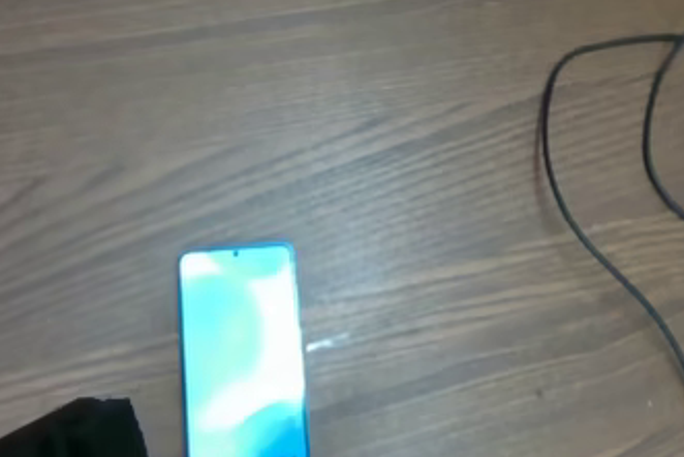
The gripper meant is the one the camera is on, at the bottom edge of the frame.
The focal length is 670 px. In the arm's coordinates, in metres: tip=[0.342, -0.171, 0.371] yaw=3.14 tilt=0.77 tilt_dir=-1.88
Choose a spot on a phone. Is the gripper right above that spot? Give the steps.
Phone: at (242, 348)
Going straight down, the gripper lands at: (280, 390)
Offset right in the image ≈ -0.026 m
Offset up in the image ≈ 0.027 m
Image right, in the arm's axes = (cos(yaw), sin(yaw)) = (cos(3.14), sin(3.14)) = (-1.000, 0.002)
Image up, in the arm's axes = (-sin(yaw), cos(yaw)) = (-0.002, -1.000)
Move = offset right * image right + offset up * image up = -0.026 * (-1.000, 0.002) + 0.027 * (-0.002, -1.000) = (0.026, -0.027) m
New position = tip + move = (0.342, -0.171) + (0.026, -0.027) = (0.368, -0.198) m
Length of the move = sqrt(0.026^2 + (-0.027)^2) = 0.037 m
Lined up (within 0.02 m)? 0.037 >= 0.02, so no
